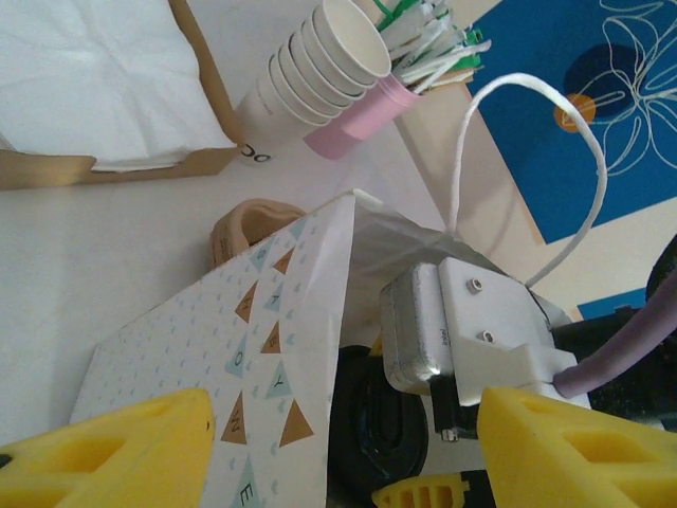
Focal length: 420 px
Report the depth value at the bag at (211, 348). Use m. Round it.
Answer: About 0.17 m
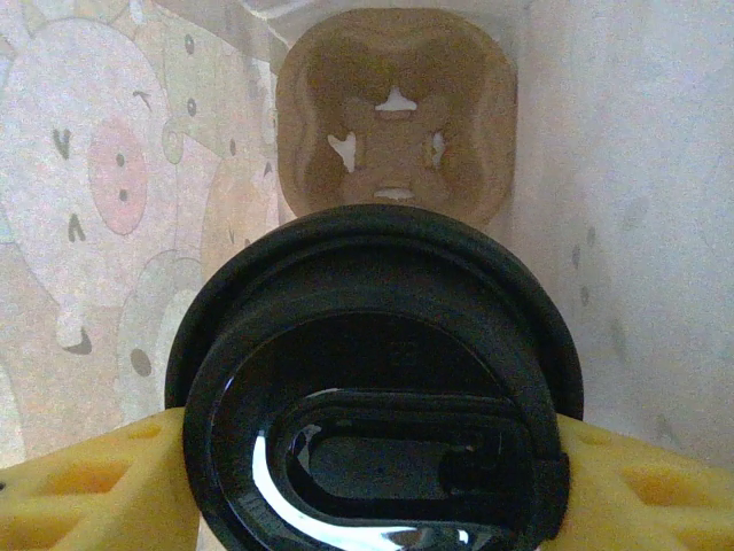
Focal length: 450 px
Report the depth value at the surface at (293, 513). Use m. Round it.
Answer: About 0.08 m
